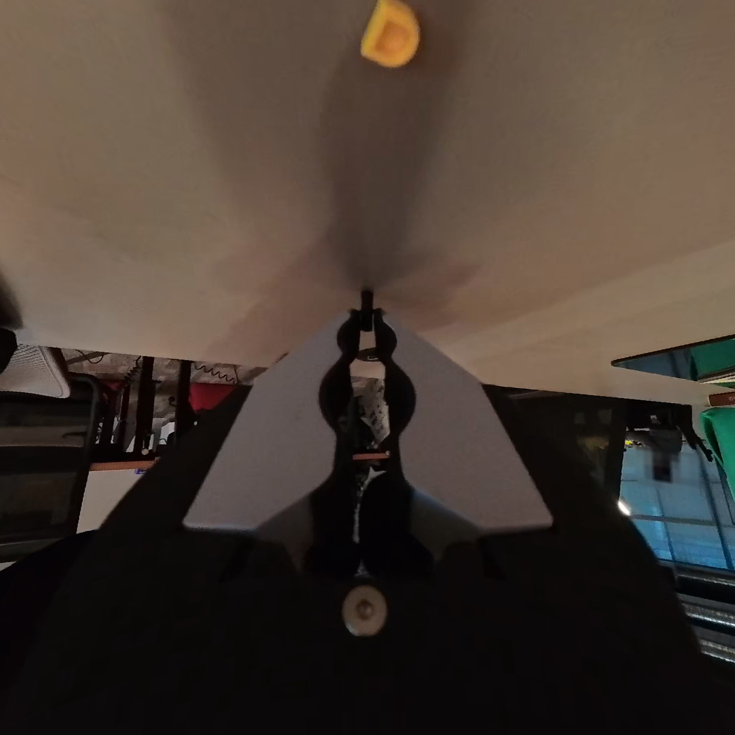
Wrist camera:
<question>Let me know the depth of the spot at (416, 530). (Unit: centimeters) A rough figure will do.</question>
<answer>I'd estimate 7 centimeters.</answer>
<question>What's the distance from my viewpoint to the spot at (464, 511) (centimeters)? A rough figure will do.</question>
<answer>Looks like 7 centimeters.</answer>
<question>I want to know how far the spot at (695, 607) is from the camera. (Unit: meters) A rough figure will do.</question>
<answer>Roughly 4.53 meters.</answer>
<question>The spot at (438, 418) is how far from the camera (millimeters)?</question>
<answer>It's roughly 86 millimeters from the lens.</answer>
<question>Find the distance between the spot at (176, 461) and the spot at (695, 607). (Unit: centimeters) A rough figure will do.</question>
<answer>Looks like 661 centimeters.</answer>
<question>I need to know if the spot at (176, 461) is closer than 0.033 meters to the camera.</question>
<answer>No.</answer>
